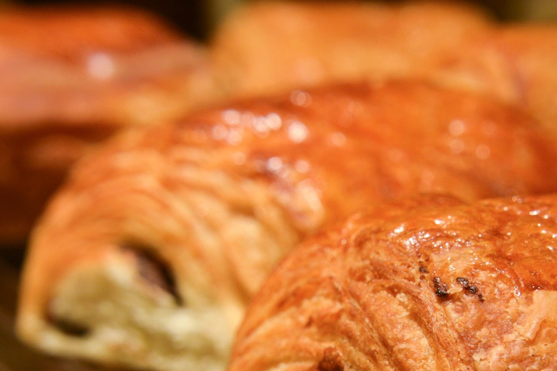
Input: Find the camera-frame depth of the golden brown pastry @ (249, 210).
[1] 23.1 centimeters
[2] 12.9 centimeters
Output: [1] 23.1 centimeters
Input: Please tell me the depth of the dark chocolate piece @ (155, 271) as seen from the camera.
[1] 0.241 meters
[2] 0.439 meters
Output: [1] 0.241 meters
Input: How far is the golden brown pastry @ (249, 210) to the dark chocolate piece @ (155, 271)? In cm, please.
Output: 2.3 centimeters
